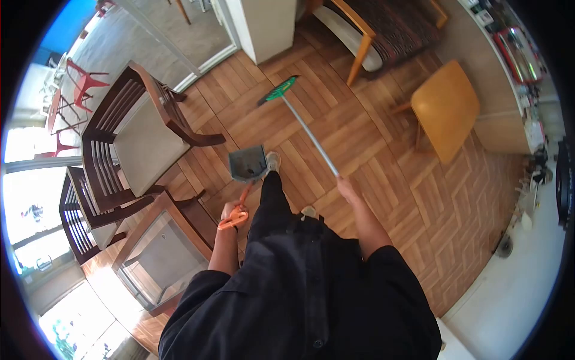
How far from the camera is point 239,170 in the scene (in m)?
1.23

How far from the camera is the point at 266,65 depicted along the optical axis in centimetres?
128.1

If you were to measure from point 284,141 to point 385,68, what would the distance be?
1170mm

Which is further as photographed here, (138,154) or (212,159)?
(212,159)

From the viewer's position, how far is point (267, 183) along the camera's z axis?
1.19 meters

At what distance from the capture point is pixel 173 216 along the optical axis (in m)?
0.83

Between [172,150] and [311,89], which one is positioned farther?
[311,89]

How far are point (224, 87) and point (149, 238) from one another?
1.66 m

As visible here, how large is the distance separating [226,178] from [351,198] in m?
1.12

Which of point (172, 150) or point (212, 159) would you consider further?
point (212, 159)

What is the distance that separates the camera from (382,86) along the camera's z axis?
137.4cm

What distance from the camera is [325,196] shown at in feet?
4.70

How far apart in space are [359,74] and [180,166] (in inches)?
68.32

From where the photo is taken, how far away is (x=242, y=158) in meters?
1.20

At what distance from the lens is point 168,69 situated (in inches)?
48.12

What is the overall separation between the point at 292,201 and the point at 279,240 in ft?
3.34

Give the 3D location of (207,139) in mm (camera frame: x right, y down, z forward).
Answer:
(-536, -293, 1134)

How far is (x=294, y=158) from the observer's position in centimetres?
137.7

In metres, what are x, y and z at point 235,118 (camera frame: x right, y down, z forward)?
(-0.410, -0.512, 1.347)

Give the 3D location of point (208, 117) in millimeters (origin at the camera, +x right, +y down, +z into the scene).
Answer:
(-640, -535, 1331)

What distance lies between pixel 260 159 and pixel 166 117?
0.70 meters
